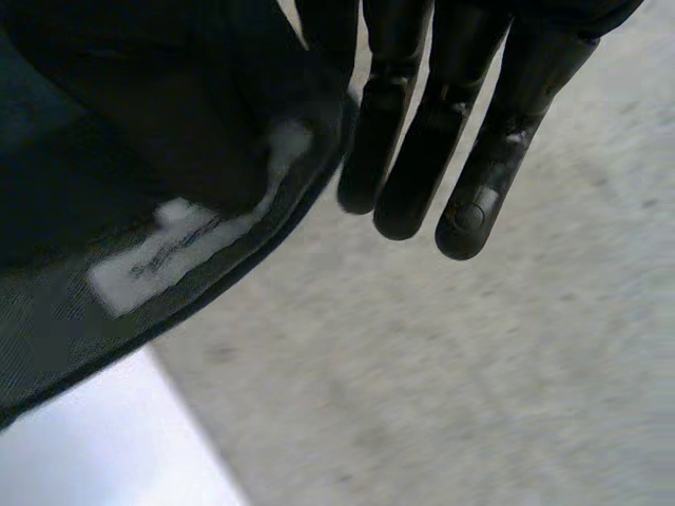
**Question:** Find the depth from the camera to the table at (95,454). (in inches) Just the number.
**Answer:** 12.7

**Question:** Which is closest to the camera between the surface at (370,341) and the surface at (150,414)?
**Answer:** surface at (150,414)

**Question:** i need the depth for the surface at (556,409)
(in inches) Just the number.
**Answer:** 18.8

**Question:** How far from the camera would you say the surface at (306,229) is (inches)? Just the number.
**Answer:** 20.2

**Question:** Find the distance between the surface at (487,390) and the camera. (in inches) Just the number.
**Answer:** 19.0

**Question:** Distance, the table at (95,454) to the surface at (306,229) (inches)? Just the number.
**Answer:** 12.1

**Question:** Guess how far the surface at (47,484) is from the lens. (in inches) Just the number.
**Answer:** 10.7

